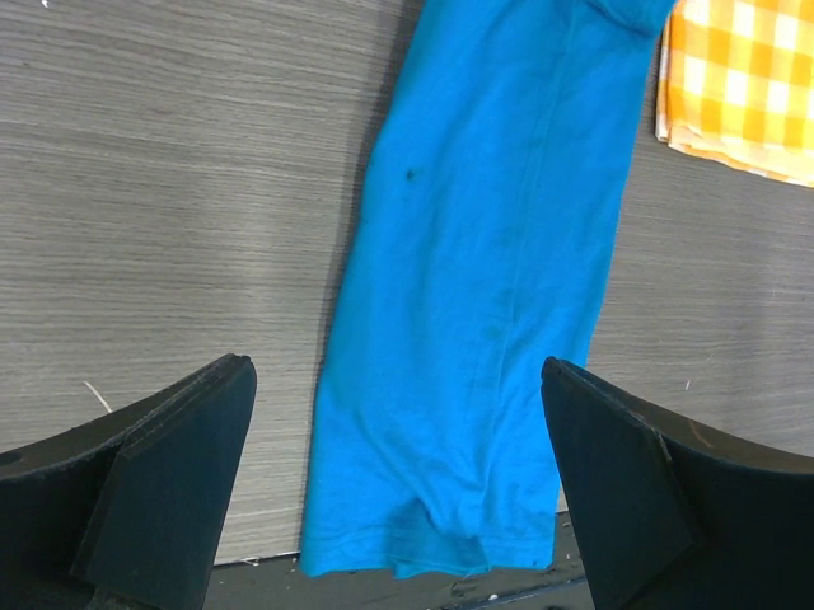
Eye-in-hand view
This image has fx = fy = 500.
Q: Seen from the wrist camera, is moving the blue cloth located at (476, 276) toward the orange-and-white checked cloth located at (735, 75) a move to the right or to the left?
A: right
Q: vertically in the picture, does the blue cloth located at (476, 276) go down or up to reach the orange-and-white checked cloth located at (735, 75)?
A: up
